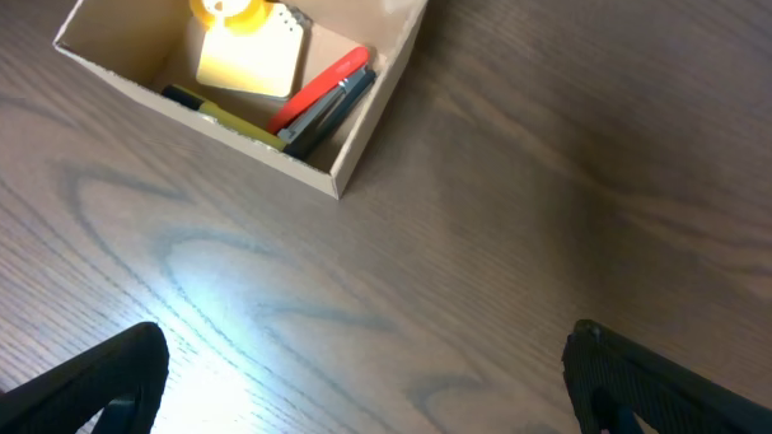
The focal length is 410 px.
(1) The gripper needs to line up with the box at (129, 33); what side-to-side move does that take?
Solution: Left: 16.9 centimetres
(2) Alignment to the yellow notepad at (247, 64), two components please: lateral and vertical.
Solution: Left: 9.5 centimetres, up: 3.5 centimetres
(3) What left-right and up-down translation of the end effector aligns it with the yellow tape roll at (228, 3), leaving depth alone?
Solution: Left: 10.9 centimetres, up: 8.0 centimetres
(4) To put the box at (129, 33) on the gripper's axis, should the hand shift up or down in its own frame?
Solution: Up
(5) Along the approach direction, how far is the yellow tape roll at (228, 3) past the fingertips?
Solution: Approximately 29.6 centimetres
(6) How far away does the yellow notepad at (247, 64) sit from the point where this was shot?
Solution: Approximately 33.6 centimetres
